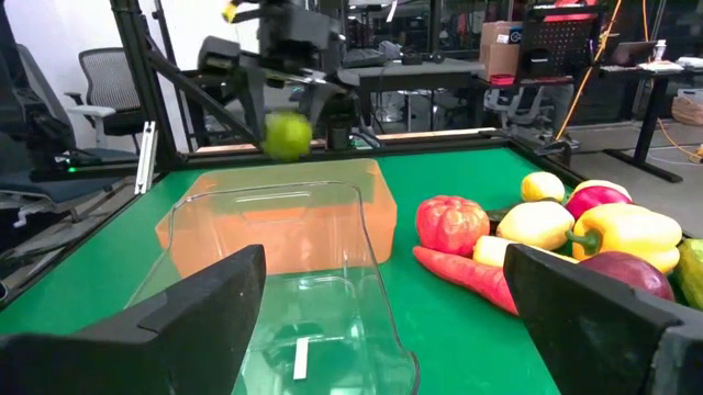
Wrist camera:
Starting at the dark red apple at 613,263 and applying the offset to the red tomato at 453,223 twice, on which side of the red tomato at 453,223 do you land, right or left?
a: right b: left
-> b
Taking horizontal pixel position as a number rising toward the right, does the red tomato at 453,223 score higher than the dark red apple?
a: yes b: no
-> b
If the yellow pepper at 618,226 gets towed away from the middle of the image, which side goes last, right or left?
a: right b: left
-> b
